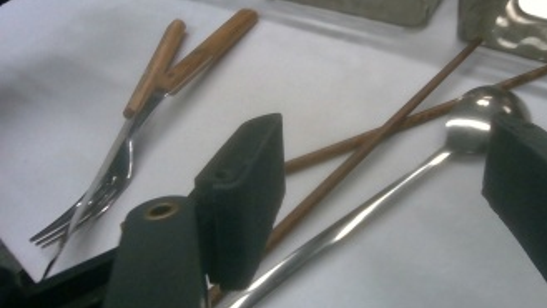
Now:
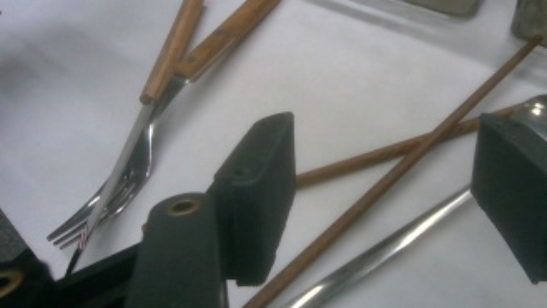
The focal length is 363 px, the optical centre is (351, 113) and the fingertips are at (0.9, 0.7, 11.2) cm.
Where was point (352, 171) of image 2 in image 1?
[314, 163]
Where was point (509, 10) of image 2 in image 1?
[454, 19]
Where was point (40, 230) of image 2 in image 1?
[23, 236]
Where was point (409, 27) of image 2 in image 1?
[369, 39]
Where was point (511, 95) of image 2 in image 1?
[455, 90]
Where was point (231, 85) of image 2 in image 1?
[209, 97]
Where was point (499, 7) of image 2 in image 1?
[447, 17]
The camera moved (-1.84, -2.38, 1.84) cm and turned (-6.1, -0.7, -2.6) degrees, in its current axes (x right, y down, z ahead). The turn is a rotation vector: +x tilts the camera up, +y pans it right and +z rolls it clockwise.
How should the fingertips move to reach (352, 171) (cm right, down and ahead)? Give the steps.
In image 1: (314, 163)
Lens distortion: small
Corrected for the turn = (314, 163) rotated by (6.1, 0.7, 2.6) degrees = (317, 122)
Shift in y = 122 - 171 = -49 px
Pixels from centre = 122 - 113 = 9 px
Depth = (focal length · move down - pixels from centre · move ahead) / shift = (363 · (-2.38) - 9 · 1.84) / (-49) = (-863.94 - 16.56) / (-49) = -880.5 / (-49) = 18.0 cm
Right of the camera = (x - centre x) · depth / focal length = (352 - 351) · 18.0 / 363 = 0.0 cm
Down from the camera = (y - centre y) · depth / focal length = (171 - 113) · 18.0 / 363 = 2.9 cm
From the fingertips = (right, down, depth) - fingertips = (0.0, 2.9, 18.0) - (0.9, 0.7, 11.2) = (-0.9, 2.2, 6.8) cm
Would the fingertips close on that exact spot? no
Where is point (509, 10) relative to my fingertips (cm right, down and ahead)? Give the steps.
In image 1: (454, 19)
Lens distortion: small
Corrected for the turn = (454, 19) rotated by (6.1, 0.7, 2.6) degrees = (468, -19)
Shift in x = 468 - 509 = -41 px
Pixels from centre = 468 - 351 = 117 px
Depth = (focal length · move right - pixels from centre · move ahead) / shift = (363 · (-1.84) - 117 · 1.84) / (-41) = (-667.92 - 215.28) / (-41) = -883.2 / (-41) = 21.5 cm
Right of the camera = (x - centre x) · depth / focal length = (509 - 351) · 21.5 / 363 = 9.4 cm
Down from the camera = (y - centre y) · depth / focal length = (10 - 113) · 21.5 / 363 = -6.1 cm
From the fingertips = (right, down, depth) - fingertips = (9.4, -6.1, 21.5) - (0.9, 0.7, 11.2) = (8.5, -6.8, 10.3) cm
Would the fingertips close on that exact spot? no
